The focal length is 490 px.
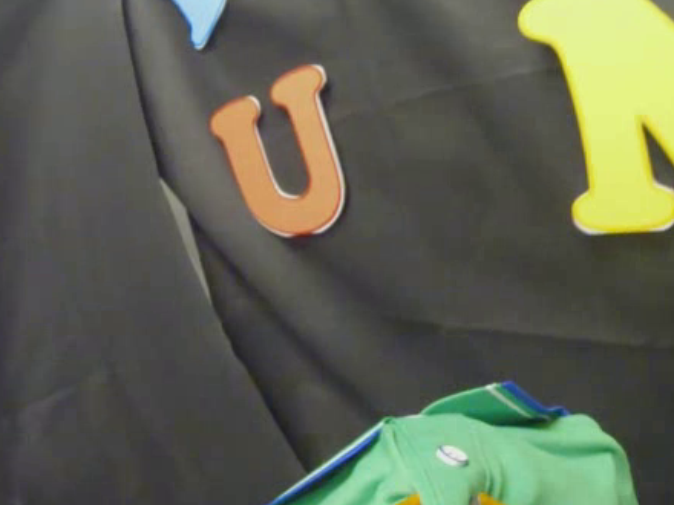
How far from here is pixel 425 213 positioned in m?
0.619

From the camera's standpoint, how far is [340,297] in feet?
2.581

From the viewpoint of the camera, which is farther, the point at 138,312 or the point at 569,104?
the point at 138,312

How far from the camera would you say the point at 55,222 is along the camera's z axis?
2.827 feet

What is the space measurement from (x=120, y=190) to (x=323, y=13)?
0.531m

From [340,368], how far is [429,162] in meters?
0.432

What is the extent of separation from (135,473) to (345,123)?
919 mm

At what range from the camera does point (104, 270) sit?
0.889 m

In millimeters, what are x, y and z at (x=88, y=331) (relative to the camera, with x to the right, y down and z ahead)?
(-514, 159, 893)

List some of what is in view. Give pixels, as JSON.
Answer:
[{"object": "green garment", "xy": [536, 475]}]

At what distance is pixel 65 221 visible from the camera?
34.07 inches

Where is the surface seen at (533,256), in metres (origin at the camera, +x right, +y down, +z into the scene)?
(0.223, 0.002, 0.534)

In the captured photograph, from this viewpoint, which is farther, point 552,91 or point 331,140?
point 331,140

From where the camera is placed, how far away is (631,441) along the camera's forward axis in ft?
1.670

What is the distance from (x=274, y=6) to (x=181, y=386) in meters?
0.795

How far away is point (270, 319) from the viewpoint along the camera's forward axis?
93.0 cm

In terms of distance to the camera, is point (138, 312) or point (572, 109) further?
point (138, 312)

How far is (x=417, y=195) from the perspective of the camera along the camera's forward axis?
618mm
